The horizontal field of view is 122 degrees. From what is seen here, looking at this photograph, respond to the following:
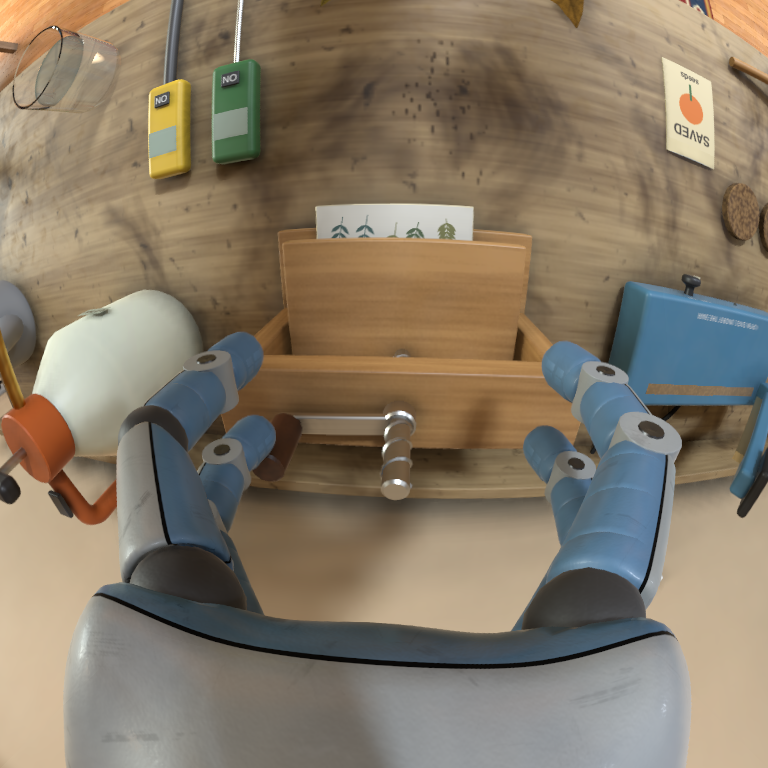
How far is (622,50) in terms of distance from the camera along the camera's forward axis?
0.606ft

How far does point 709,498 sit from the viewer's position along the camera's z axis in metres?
0.335

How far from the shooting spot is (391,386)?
190mm

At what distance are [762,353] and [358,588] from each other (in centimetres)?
52.6

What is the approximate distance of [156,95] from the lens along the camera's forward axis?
21.7cm

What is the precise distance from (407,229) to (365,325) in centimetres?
9.1

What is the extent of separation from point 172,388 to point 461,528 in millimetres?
332

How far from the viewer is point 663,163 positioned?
9.26 inches

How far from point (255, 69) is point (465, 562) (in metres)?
0.491

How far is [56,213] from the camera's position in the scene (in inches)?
11.30

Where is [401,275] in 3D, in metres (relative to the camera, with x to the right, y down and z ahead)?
(0.012, -0.074, 0.239)

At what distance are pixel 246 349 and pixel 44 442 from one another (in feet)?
0.690

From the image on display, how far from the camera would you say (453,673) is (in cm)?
2.5

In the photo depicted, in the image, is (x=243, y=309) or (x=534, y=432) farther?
(x=243, y=309)

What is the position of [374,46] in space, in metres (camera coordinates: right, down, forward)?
(-0.008, -0.293, 0.217)

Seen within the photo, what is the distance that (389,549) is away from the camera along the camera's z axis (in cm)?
32.8

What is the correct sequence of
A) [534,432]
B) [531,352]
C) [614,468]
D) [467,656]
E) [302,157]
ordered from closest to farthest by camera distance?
1. [467,656]
2. [614,468]
3. [534,432]
4. [531,352]
5. [302,157]

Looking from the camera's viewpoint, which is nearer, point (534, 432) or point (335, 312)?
point (534, 432)

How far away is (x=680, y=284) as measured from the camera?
29.1 cm

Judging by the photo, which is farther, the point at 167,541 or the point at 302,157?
the point at 302,157

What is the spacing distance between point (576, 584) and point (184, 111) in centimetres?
40.2

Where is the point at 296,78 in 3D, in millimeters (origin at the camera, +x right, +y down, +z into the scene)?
(-78, -271, 234)

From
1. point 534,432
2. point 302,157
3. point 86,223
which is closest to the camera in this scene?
point 534,432
